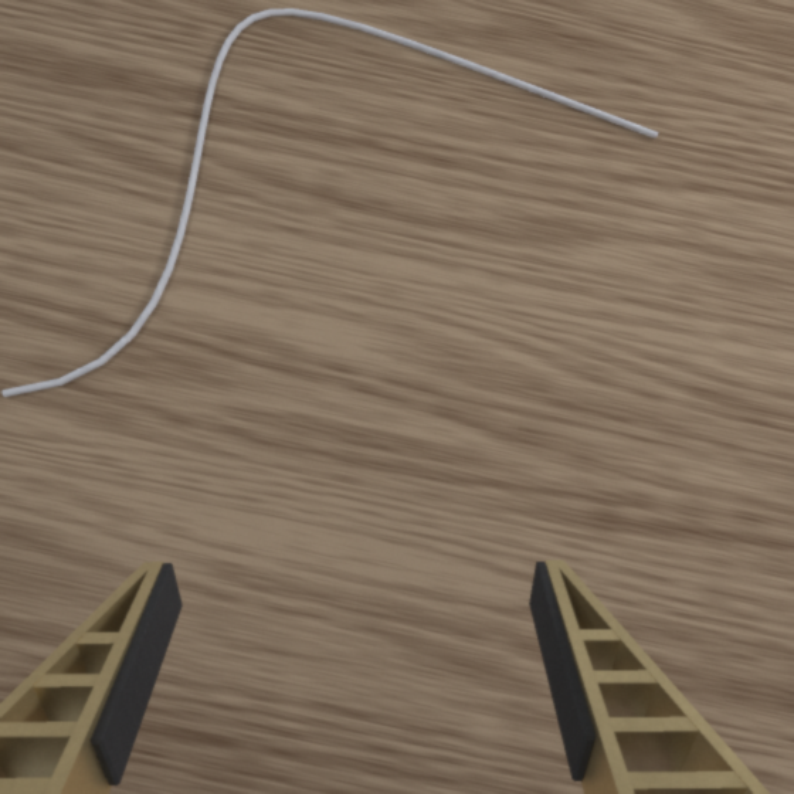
Q1. Along the approach vector, what's the offset from the TCP to the spot at (661, 611) in centimetres?
A1. Approximately 10.2 cm.

Q2. Along the approach vector, what's the offset from the TCP to the spot at (745, 288) in centimetres?
A2. Approximately 21.1 cm.

Q3. Along the approach vector, what's the offset from the TCP to the spot at (380, 139) in centimetres?
A3. Approximately 26.2 cm.

Q4. How far to the left or right of where the gripper is pointing is the spot at (745, 288) in centimetres?
A4. Best guess: 18.7 cm right.

Q5. From the wrist cam's point of view, where is the spot at (661, 611) relative to the gripper's aim, horizontally and vertically in centimetres?
A5. Move the gripper 12.6 cm right and 13.1 cm down.

